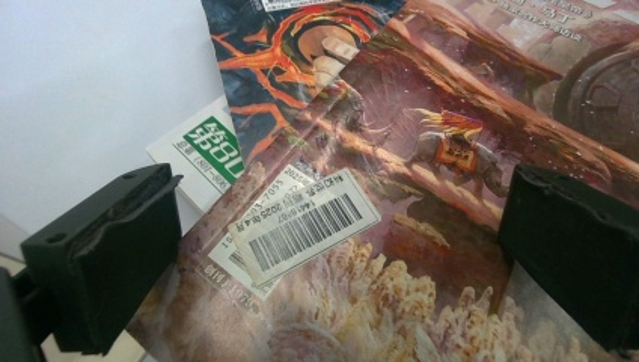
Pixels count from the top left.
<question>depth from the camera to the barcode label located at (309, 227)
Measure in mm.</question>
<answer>84 mm</answer>
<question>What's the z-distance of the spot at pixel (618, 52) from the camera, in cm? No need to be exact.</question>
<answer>13 cm</answer>
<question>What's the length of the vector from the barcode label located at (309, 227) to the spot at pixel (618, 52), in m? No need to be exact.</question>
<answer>0.15 m</answer>
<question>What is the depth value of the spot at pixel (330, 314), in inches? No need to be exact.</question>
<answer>3 in</answer>
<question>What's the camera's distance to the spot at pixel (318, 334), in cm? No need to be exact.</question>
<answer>8 cm</answer>
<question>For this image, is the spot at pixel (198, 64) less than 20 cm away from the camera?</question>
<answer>yep</answer>
